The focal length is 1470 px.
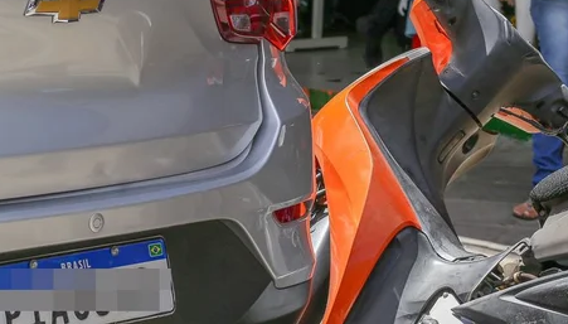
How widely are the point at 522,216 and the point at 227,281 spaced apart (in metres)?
3.72

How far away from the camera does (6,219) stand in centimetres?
281

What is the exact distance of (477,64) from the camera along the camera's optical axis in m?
3.90

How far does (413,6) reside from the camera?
406 cm

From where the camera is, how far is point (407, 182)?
382 centimetres

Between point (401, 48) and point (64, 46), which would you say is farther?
point (401, 48)

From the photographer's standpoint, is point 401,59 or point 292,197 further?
point 401,59

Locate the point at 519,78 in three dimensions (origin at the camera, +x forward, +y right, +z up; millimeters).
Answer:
(3942, 629, 222)

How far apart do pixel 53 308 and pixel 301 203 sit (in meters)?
0.69

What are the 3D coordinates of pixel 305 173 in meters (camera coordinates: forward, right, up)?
(3.35, 0.05, -0.03)

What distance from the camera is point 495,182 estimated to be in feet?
24.6

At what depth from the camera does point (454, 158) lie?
13.3 ft

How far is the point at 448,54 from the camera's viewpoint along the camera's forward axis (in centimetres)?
394

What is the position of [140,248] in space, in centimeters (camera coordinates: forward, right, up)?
(301, -29, -18)

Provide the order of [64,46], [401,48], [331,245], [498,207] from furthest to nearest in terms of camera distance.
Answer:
[401,48]
[498,207]
[331,245]
[64,46]

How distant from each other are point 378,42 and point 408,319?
6.25m

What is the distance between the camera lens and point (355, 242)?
373cm

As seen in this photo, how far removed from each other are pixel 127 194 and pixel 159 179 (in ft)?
0.30

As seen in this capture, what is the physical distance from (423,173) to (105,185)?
1203mm

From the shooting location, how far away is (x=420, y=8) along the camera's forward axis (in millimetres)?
3998

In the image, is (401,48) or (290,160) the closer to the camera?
(290,160)

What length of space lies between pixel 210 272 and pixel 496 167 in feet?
16.1

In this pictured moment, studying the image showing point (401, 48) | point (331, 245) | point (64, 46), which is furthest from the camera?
point (401, 48)
